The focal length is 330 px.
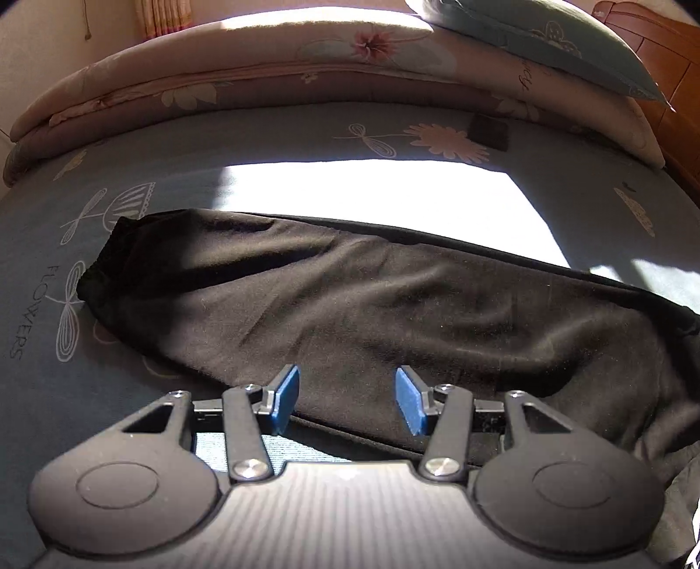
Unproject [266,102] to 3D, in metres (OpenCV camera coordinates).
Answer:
(-0.165, -0.391, 0.569)

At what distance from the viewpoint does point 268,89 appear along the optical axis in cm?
55.1

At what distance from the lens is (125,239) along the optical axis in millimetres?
299

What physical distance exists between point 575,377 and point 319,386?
0.739ft

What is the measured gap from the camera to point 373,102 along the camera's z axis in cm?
58.8

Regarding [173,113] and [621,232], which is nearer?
[621,232]

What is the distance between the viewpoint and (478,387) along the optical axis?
23.2 centimetres

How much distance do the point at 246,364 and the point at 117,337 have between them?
0.451ft

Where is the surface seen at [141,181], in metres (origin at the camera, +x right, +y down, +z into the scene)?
(-0.312, -0.171, 0.403)

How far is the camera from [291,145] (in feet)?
1.486

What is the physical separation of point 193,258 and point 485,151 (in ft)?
1.543

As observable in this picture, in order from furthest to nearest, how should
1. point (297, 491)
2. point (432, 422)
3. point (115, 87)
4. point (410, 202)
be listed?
point (115, 87), point (410, 202), point (432, 422), point (297, 491)

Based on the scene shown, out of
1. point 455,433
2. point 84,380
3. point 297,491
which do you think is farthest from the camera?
point 84,380

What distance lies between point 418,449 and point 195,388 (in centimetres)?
17.1

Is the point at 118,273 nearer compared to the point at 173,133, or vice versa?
the point at 118,273

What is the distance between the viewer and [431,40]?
47.1 cm

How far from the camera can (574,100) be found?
1.686 ft

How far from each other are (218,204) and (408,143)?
0.988 ft

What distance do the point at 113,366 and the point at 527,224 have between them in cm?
47.8

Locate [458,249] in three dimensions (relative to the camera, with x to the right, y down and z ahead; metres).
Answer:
(0.113, -0.046, 0.318)

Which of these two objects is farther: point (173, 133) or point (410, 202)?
point (173, 133)

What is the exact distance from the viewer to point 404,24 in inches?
18.47

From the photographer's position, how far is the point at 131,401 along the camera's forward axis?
0.214m
